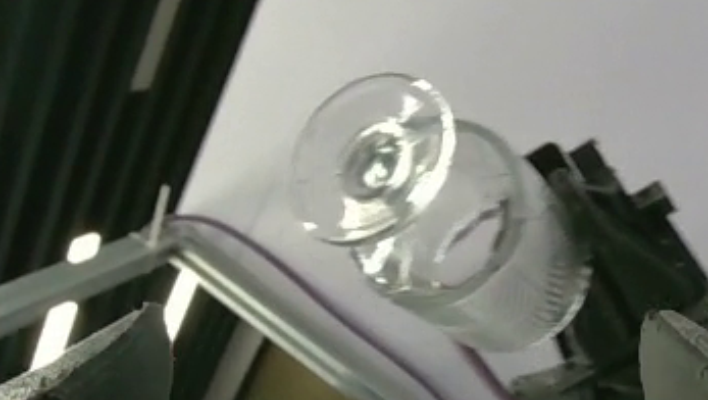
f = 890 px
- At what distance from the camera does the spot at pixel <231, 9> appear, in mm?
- 2903mm
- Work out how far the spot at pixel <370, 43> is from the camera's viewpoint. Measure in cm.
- 83.7cm
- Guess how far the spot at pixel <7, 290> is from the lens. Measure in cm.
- 79.3cm
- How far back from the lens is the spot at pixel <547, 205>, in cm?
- 30.8cm
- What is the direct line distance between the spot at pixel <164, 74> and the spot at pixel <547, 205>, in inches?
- 102.8in
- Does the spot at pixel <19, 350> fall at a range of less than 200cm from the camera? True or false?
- False
